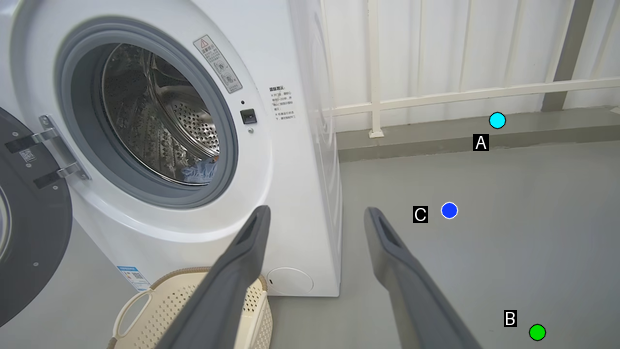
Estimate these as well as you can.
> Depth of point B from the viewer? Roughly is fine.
43 centimetres.
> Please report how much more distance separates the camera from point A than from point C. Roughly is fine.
36 centimetres.
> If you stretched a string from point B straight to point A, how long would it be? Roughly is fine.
100 centimetres.
